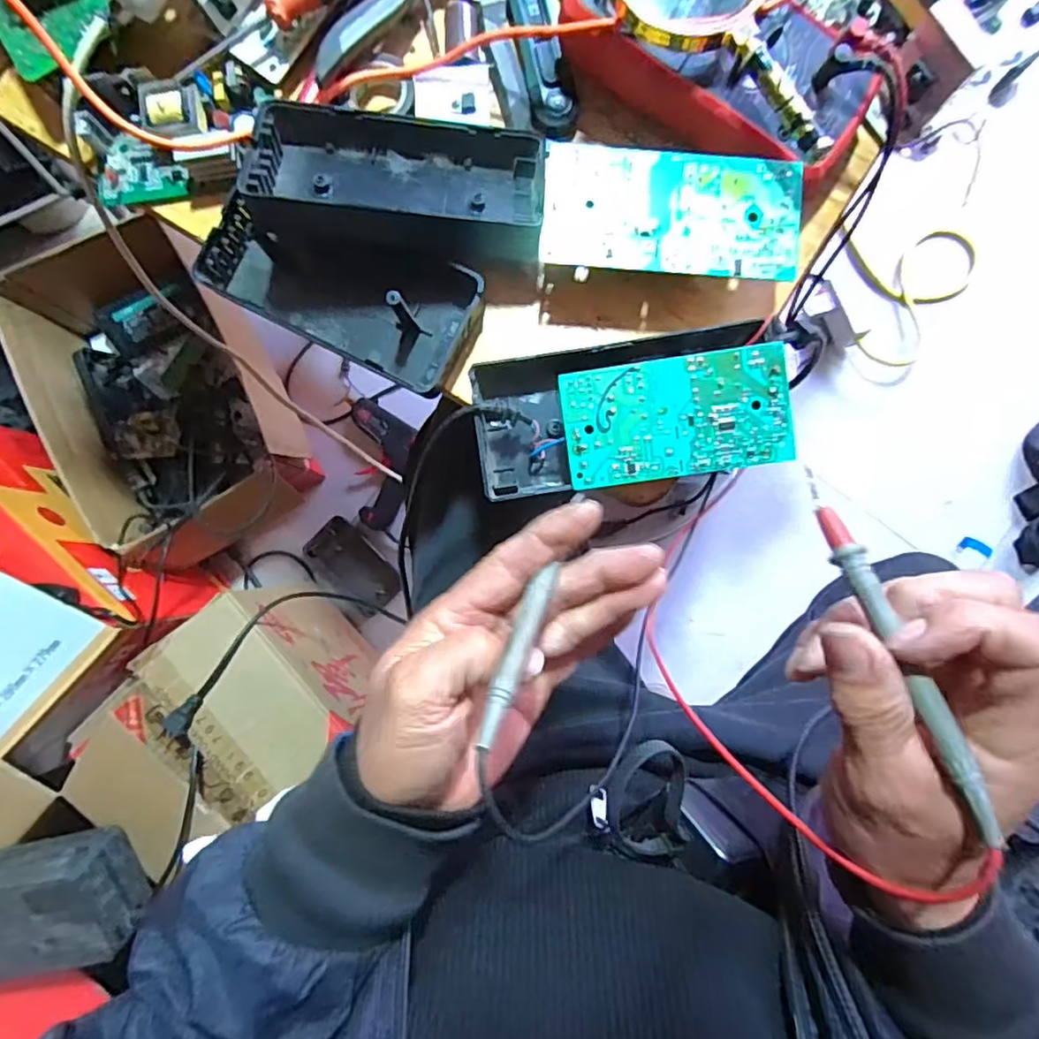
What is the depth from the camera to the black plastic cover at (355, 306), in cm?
38.9
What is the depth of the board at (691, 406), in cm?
34.5
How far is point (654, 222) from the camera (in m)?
0.352
